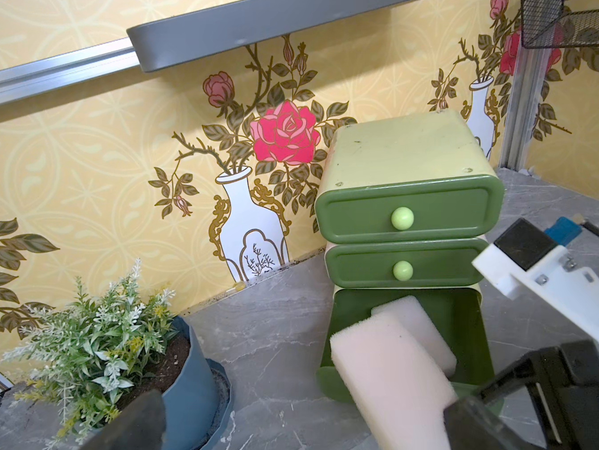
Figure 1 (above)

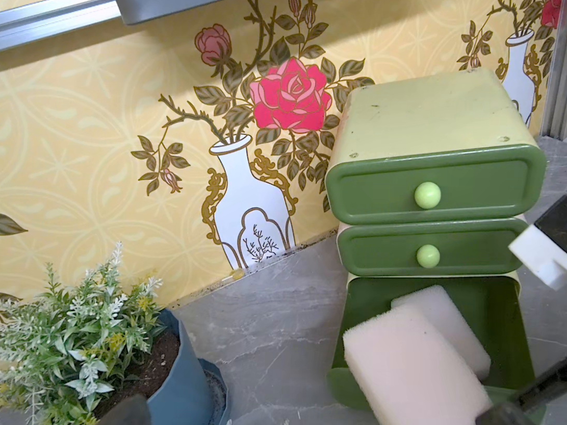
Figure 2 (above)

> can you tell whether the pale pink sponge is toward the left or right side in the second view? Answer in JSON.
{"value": "right"}
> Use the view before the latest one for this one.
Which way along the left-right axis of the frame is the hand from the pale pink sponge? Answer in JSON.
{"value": "left"}
